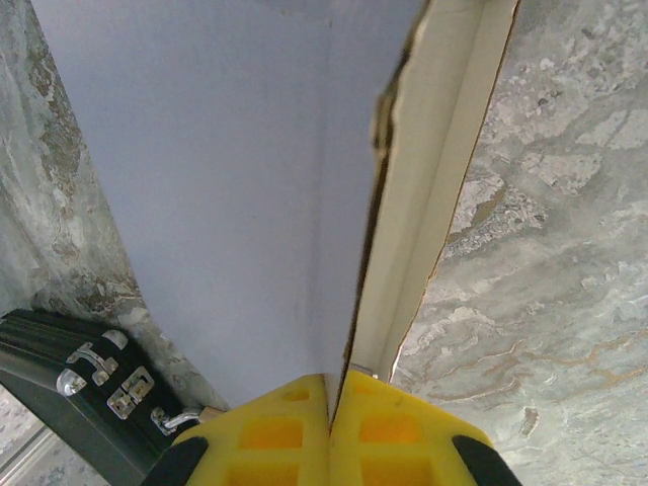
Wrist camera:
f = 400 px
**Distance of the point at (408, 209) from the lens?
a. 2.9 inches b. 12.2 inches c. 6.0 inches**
c

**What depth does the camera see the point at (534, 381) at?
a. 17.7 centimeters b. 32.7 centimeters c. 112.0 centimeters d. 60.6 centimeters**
a

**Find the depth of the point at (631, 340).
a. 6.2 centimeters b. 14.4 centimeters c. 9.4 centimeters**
b

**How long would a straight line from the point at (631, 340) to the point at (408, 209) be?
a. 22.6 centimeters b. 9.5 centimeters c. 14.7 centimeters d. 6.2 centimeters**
b

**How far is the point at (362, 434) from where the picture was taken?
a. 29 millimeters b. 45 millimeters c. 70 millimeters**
c

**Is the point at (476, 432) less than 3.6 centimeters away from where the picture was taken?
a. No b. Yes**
a

